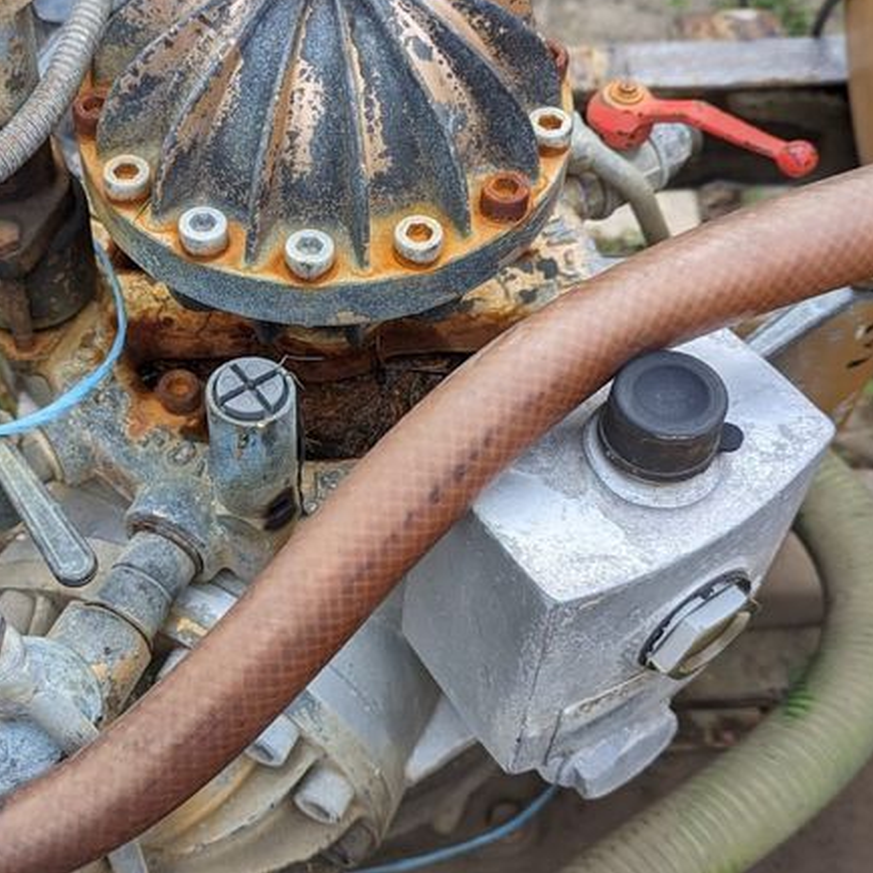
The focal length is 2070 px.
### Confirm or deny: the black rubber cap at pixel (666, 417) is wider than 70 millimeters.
No.

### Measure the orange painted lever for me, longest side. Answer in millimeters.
99

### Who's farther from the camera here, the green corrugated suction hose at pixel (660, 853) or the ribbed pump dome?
green corrugated suction hose

